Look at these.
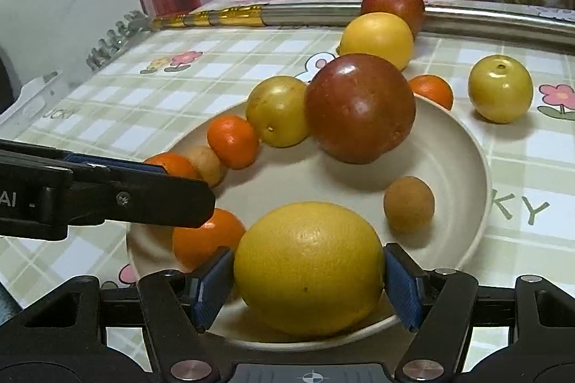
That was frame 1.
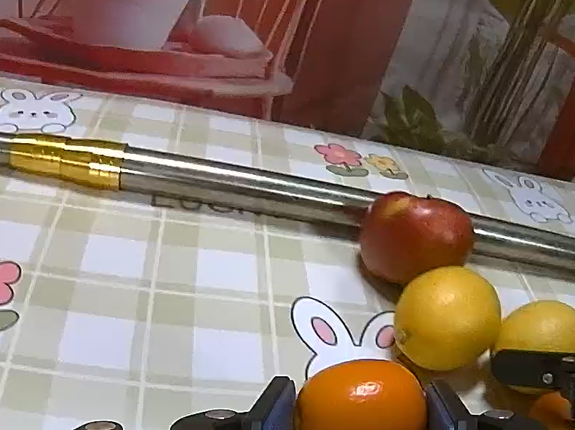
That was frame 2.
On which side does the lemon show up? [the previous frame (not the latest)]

right

